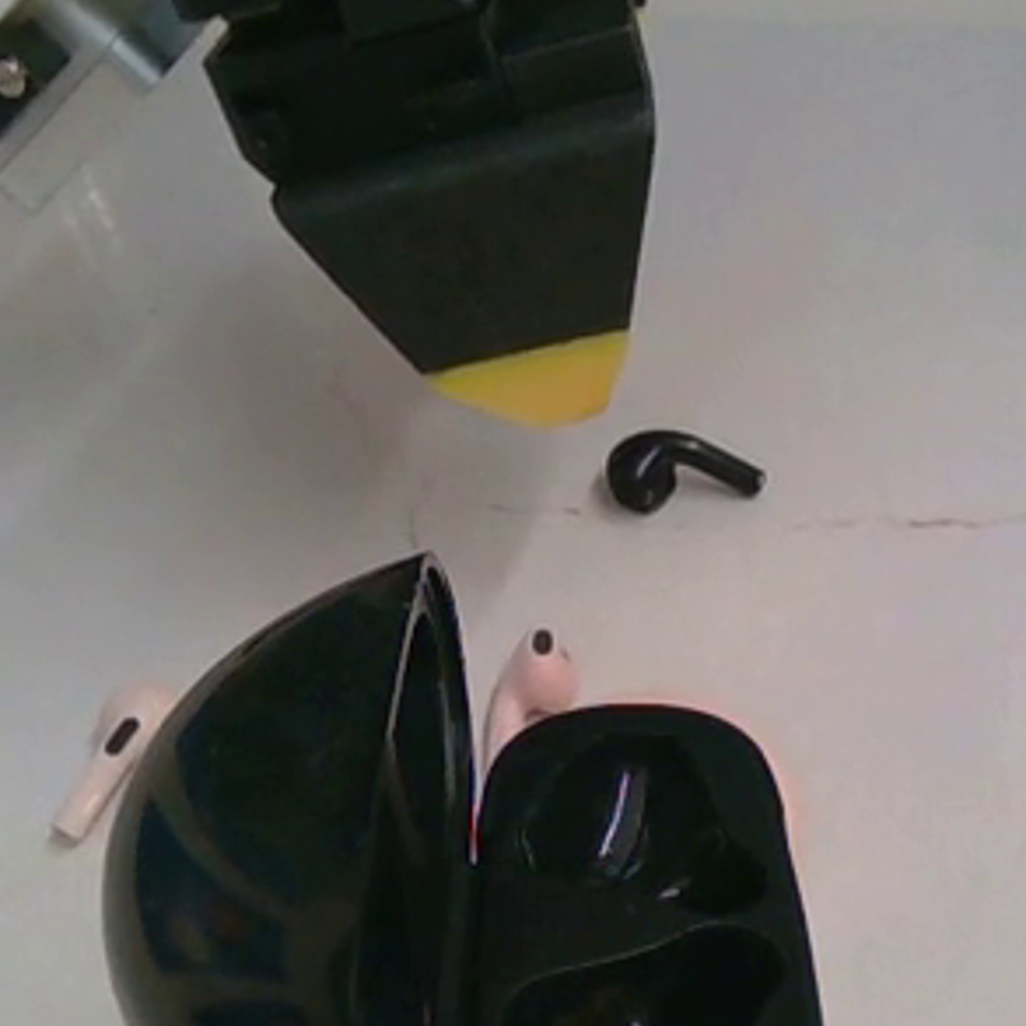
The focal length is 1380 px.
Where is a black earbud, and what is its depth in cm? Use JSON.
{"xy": [642, 467], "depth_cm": 29.0}
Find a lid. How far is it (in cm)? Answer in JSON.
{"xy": [292, 835], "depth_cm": 6.8}
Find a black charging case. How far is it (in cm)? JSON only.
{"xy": [351, 964], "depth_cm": 6.4}
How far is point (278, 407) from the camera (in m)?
0.33
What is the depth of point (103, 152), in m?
0.42
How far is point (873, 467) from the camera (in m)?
0.30
